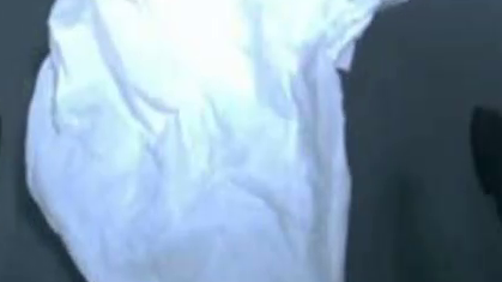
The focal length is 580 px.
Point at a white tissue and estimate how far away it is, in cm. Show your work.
Position in the image: (173, 237)
Opposite edges: (28, 127), (348, 199)
Size in pixels = √((348 - 28)² + (199 - 127)²) = 328 px
Actual size ≈ 6.8 cm
Distance from the camera = focal length × actual size / size in pixels = 580 × 6.8 / 328 = 12.0 cm
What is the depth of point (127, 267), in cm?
11.5
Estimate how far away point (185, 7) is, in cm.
13.2
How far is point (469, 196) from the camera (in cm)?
14.0
